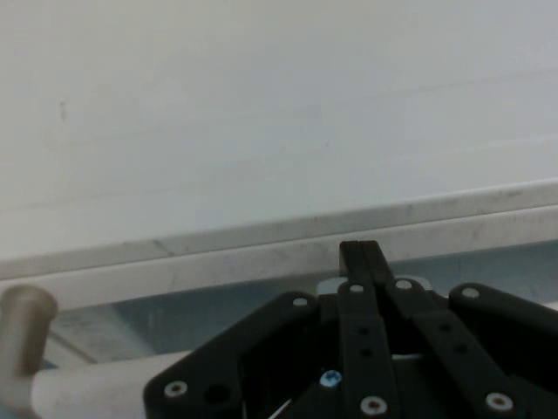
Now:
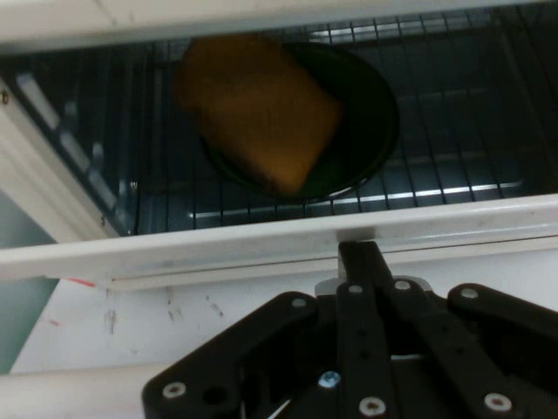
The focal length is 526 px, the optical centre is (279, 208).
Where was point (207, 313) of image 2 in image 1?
out of view
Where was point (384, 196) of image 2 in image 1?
hidden
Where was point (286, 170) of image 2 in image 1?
hidden
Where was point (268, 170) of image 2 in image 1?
hidden
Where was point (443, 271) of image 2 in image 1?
hidden
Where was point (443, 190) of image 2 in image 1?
hidden
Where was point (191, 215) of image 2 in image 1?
hidden
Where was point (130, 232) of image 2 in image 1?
hidden
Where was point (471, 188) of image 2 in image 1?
hidden
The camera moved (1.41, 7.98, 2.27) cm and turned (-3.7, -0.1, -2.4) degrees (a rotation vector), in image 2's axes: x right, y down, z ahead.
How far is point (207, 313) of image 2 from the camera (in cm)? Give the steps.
Match in image 1: out of view, so can't triangulate
Estimated depth: about 45.0 cm
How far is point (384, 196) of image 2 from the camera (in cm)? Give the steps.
Match in image 1: hidden, so can't triangulate
Estimated depth: about 44.6 cm
